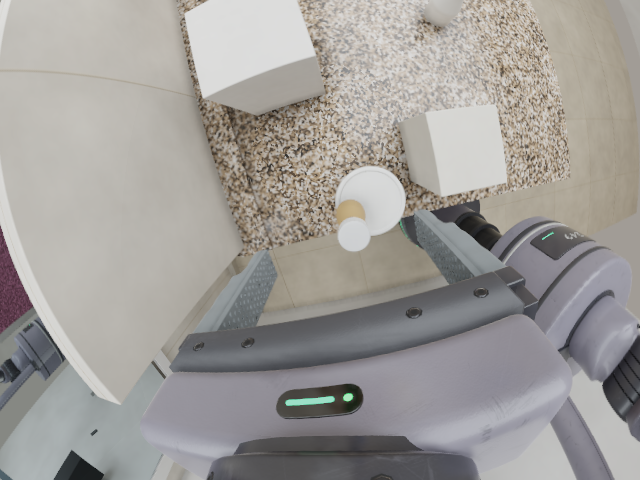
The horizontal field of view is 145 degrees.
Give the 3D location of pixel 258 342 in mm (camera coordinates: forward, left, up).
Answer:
(72, 19, -31)

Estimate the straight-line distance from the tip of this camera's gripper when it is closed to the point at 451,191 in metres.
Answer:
0.20

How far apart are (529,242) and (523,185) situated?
0.406 ft

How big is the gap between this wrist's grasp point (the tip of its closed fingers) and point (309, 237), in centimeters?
30.8

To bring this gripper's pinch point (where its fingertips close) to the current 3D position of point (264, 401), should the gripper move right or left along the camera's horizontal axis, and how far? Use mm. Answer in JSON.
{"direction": "left", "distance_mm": 29}

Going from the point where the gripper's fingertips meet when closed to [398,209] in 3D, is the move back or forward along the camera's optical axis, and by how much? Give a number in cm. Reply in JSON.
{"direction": "forward", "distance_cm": 16.4}

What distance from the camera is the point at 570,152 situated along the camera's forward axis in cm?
109.2

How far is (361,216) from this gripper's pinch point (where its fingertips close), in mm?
119

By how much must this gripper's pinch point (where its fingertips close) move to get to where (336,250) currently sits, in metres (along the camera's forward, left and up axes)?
(1.299, -0.080, -0.058)

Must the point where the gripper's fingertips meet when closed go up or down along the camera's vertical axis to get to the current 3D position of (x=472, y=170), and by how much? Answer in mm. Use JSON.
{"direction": "up", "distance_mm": 94}

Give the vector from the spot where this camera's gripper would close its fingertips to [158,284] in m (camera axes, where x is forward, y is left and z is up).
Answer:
(0.062, 0.202, -0.047)

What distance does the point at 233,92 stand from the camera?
0.804 feet

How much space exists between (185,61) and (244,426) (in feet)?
1.83

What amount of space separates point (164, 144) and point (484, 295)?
1.275ft

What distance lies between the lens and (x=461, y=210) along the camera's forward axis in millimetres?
865

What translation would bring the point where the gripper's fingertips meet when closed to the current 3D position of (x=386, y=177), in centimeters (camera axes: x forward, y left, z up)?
(15.0, -7.5, 9.0)

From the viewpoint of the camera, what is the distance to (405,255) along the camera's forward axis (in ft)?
4.80

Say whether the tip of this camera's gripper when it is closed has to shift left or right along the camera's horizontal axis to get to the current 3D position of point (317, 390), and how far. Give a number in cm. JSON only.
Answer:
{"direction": "left", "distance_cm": 1.7}

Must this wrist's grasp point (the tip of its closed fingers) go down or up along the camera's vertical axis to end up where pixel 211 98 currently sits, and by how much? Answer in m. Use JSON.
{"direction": "up", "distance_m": 0.164}

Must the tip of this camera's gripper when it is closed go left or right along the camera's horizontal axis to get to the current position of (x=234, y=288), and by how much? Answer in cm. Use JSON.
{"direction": "left", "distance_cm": 6.6}
